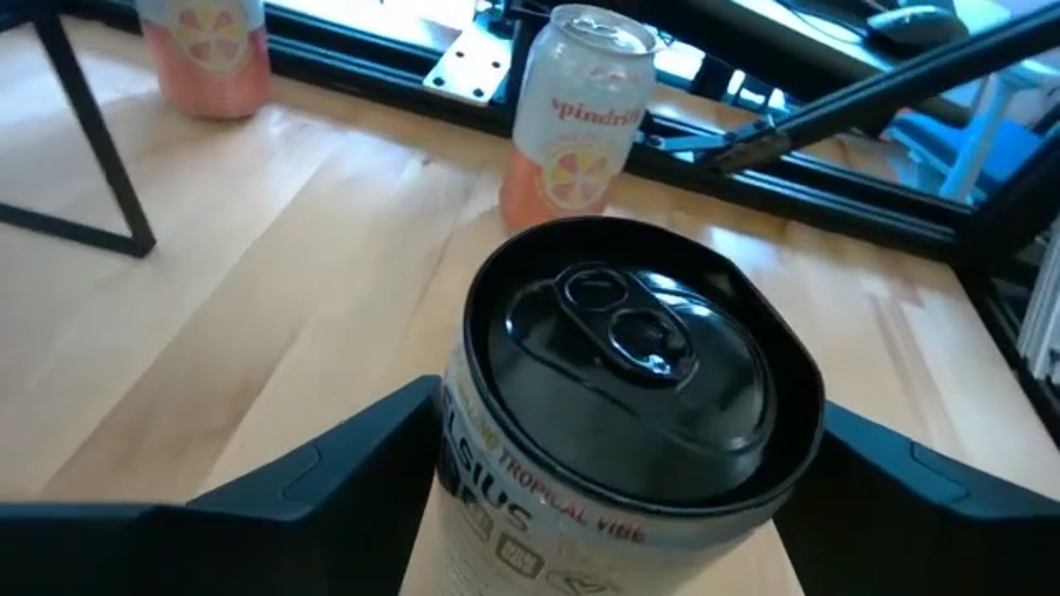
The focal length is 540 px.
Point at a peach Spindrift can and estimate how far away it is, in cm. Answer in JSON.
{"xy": [580, 116], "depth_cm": 26.2}
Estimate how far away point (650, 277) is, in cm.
10.3
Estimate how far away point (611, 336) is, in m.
0.087
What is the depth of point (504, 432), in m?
0.075
